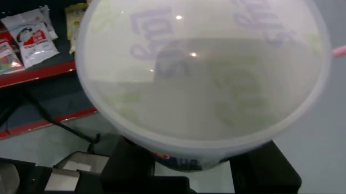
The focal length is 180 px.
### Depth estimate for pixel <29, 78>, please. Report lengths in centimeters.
approx. 75.6 centimeters

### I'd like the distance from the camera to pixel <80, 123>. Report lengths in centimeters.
approx. 117.7 centimeters

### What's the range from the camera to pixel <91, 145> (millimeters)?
approx. 1145 millimeters

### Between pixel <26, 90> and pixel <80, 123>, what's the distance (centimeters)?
approx. 37.2 centimeters

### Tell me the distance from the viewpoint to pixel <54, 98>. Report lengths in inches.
approx. 43.9 inches

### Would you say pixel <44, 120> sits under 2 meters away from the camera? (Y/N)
Y

